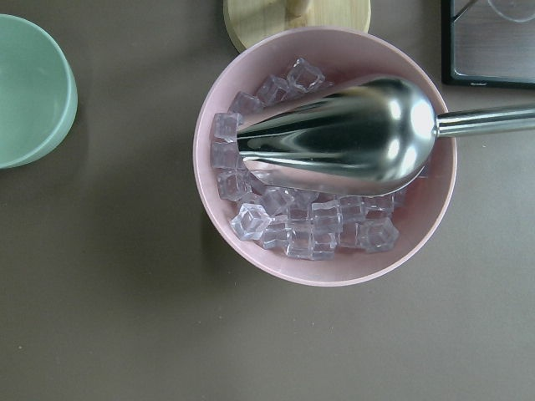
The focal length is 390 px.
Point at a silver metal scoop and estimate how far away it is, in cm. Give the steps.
Location: (363, 139)
Opposite edges: (370, 81), (407, 184)
Size in the image = sqrt((407 - 370)**2 + (184 - 81)**2) = 109 px
True size ~ 8.0 cm
Distance = focal length * true size / size in the image = 390 * 8.0 / 109 = 28.6 cm
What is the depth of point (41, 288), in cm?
36.1
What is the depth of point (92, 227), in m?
0.368
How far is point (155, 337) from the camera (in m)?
0.361
